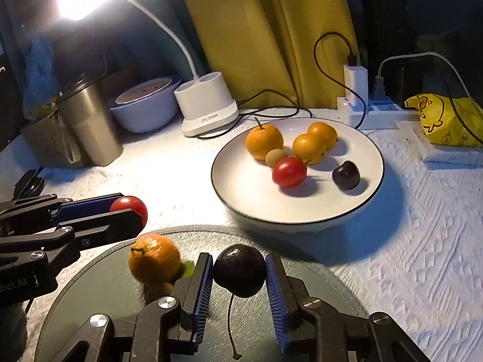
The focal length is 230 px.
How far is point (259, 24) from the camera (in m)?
0.274
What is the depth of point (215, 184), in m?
0.222
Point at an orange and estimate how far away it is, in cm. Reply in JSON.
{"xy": [154, 258], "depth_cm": 16.2}
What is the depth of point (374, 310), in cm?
12.8
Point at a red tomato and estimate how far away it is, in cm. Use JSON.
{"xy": [290, 170], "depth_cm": 21.3}
